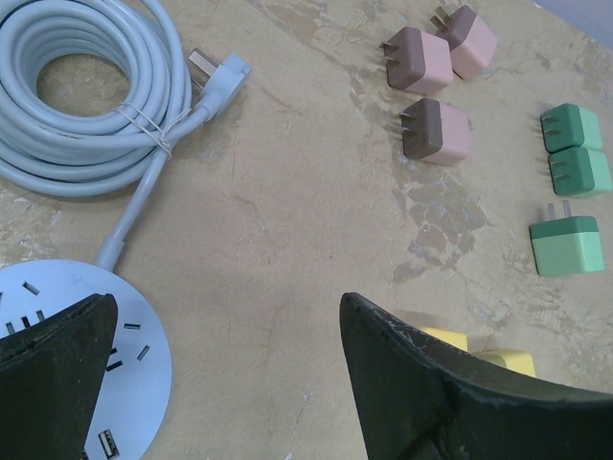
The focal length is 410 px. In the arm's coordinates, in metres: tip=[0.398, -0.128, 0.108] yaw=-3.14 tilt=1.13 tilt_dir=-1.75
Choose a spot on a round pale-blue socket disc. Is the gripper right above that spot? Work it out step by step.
Round pale-blue socket disc: at (134, 356)
Going straight down, the gripper lands at: (173, 318)
Error right in the image ≈ -0.023 m
Error up in the image ≈ -0.020 m
Image right, in the arm's axes = (cos(yaw), sin(yaw)) = (cos(-3.14), sin(-3.14)) = (-1.000, -0.002)
Image up, in the arm's axes = (-sin(yaw), cos(yaw)) = (0.002, -1.000)
Move = error right × image right + error up × image up = -0.023 × (-1.000, -0.002) + (-0.020) × (0.002, -1.000) = (0.023, 0.020) m
New position = tip + move = (0.398, -0.128) + (0.023, 0.020) = (0.421, -0.108) m
Distance to move = √(0.023² + 0.020²) = 0.030 m
Lined up (within 0.02 m)? 0.030 ≥ 0.02, so no
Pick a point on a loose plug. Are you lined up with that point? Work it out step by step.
Loose plug: at (220, 73)
Going straight down, the gripper lands at: (173, 318)
Error right in the image ≈ 0.011 m
Error up in the image ≈ 0.134 m
Image right, in the arm's axes = (cos(yaw), sin(yaw)) = (cos(-3.14), sin(-3.14)) = (-1.000, -0.002)
Image up, in the arm's axes = (-sin(yaw), cos(yaw)) = (0.002, -1.000)
Move = error right × image right + error up × image up = 0.011 × (-1.000, -0.002) + 0.134 × (0.002, -1.000) = (-0.011, -0.134) m
New position = tip + move = (0.398, -0.128) + (-0.011, -0.134) = (0.387, -0.262) m
Distance to move = √((-0.011)² + (-0.134)²) = 0.134 m
Lined up (within 0.02 m)? 0.134 ≥ 0.02, so no
